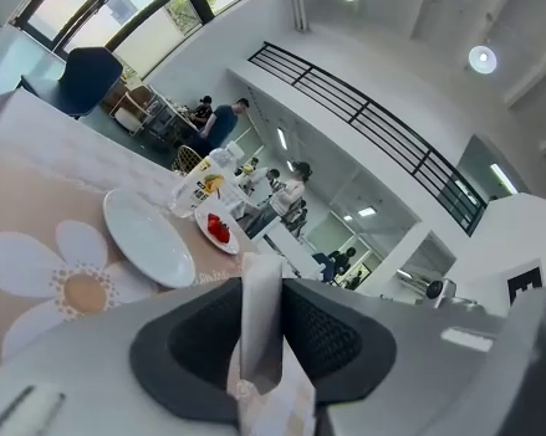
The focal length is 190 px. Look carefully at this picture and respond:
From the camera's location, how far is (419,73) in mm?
2804

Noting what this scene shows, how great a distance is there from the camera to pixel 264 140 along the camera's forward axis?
528.5 centimetres

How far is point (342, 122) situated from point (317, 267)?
318.1 centimetres

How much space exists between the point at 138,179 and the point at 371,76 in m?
4.647

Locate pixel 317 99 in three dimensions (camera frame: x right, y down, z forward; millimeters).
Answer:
(947, -2380, 3323)

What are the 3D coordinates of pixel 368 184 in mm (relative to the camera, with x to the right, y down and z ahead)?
(1978, -648, 3616)

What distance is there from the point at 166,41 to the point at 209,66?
1.097 meters

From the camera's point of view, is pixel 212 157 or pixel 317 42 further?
pixel 317 42

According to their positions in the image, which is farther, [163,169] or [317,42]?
[317,42]

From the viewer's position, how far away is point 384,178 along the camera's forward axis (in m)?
2.935

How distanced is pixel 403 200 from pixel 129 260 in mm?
3589

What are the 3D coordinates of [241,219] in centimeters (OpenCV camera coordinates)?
(-33.6, 1.7, 202.4)

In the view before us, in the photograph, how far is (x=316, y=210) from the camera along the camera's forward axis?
5398 mm

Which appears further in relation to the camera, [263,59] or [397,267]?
[263,59]

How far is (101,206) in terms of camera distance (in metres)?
0.197

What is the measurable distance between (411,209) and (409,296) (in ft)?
10.620

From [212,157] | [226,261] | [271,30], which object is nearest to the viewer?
[212,157]

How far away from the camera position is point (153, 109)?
2495 millimetres

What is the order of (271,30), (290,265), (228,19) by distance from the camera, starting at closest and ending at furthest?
1. (290,265)
2. (228,19)
3. (271,30)

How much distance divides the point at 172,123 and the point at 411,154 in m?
4.299

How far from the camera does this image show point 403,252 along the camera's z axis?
9.201 ft

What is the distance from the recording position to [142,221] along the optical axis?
0.810ft

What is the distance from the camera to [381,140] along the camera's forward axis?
3.036 m
